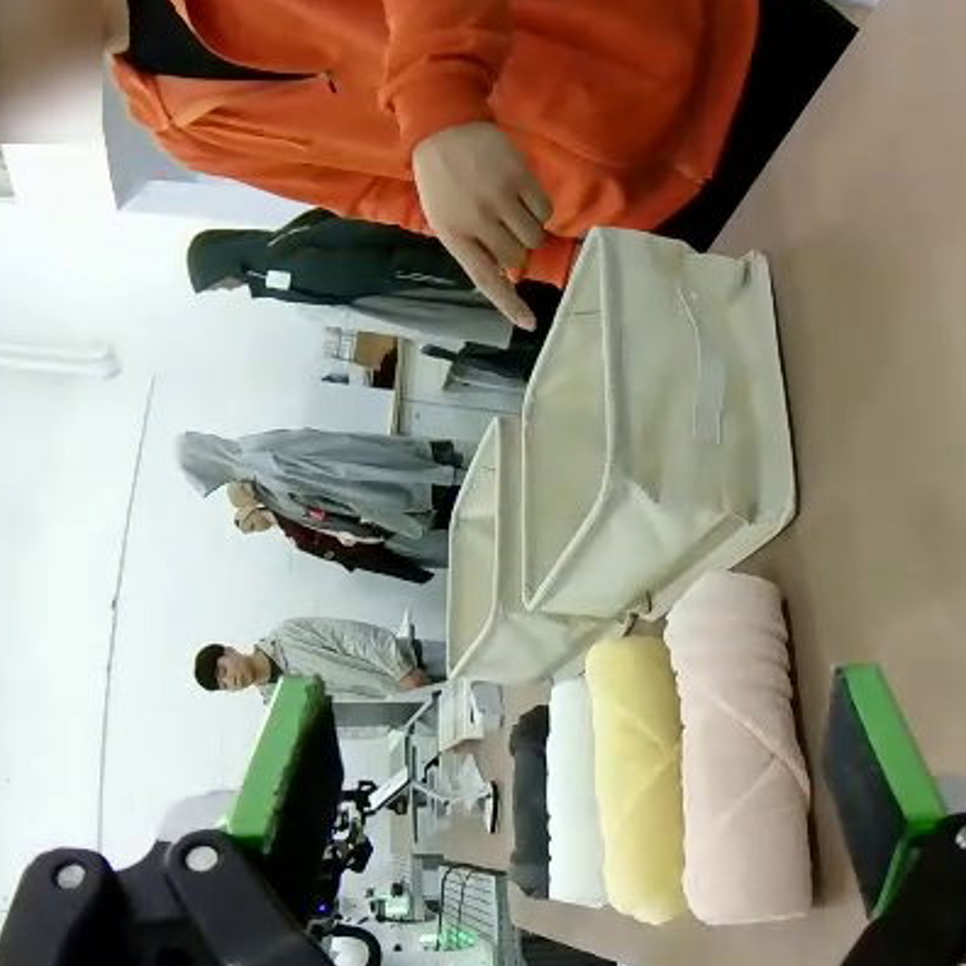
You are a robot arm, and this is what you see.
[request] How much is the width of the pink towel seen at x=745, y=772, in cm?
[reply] About 6.8 centimeters
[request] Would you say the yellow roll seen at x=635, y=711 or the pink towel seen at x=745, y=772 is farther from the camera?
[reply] The yellow roll
